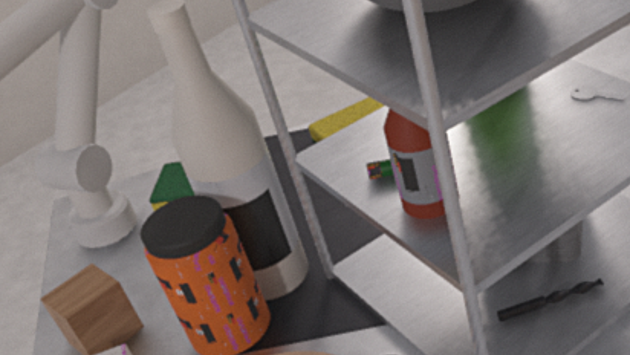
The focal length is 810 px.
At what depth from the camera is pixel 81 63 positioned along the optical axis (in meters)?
0.920

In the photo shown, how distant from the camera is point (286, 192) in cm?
96.6

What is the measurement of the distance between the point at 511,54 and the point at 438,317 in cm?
29.8

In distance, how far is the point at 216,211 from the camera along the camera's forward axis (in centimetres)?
72.0

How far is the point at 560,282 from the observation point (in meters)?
0.721

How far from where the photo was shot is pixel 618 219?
766 millimetres

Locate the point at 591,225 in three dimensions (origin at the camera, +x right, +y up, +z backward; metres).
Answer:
(0.273, -0.048, -0.770)

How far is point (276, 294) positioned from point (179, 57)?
10.19 inches

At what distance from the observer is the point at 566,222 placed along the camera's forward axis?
0.581 metres

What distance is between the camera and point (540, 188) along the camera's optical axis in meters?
0.618

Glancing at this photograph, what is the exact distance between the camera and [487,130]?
27.58 inches

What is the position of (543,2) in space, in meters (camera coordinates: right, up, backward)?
(0.164, 0.127, -0.566)

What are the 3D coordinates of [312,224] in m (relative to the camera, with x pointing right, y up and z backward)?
(-0.001, -0.045, -0.783)

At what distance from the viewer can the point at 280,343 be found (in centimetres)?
77.1
